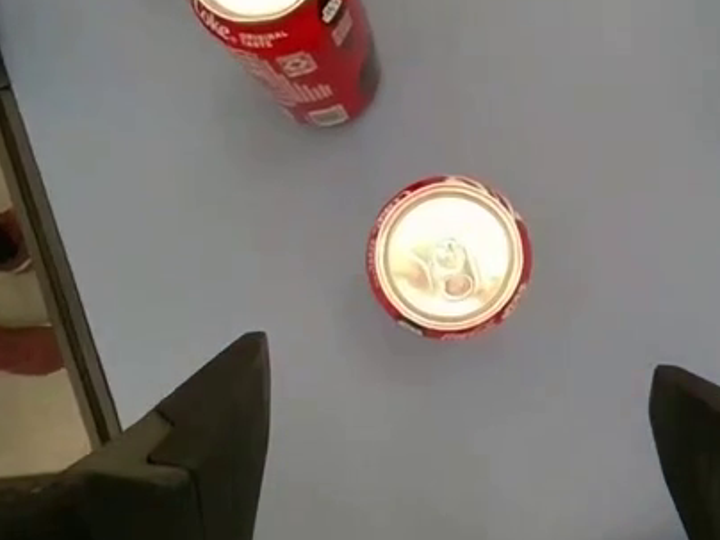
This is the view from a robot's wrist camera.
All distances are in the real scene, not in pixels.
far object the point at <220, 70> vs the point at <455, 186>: the point at <220, 70>
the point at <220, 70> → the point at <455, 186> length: 19.8 centimetres
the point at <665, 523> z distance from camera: 29.0 centimetres
